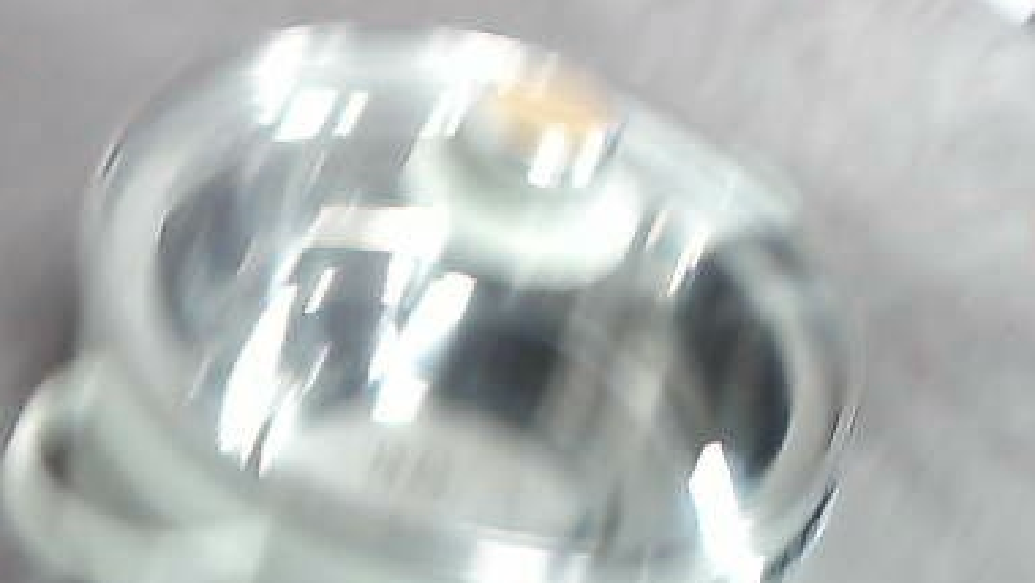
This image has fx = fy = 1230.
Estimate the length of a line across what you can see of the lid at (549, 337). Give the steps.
True size ≈ 23.0 cm
Edge pixels: (109, 157), (835, 455)
Size in the image = sqrt((835 - 109)^2 + (455 - 157)^2) = 785 px
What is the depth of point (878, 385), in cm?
63.2
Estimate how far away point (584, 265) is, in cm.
36.6
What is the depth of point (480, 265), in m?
0.37
